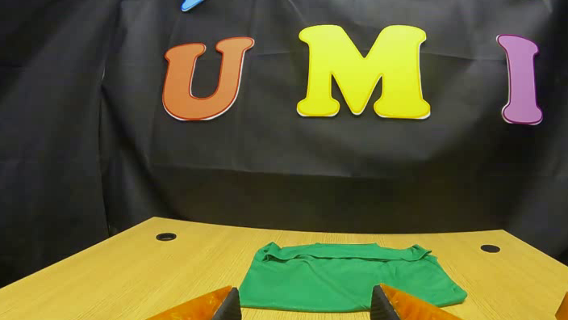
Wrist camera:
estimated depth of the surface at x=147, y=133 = 715 mm
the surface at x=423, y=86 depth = 558 mm
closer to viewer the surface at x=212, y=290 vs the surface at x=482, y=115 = The surface at x=212, y=290
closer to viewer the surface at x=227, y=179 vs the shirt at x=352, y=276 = The shirt at x=352, y=276
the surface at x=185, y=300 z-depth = 330 mm
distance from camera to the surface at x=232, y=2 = 673 mm
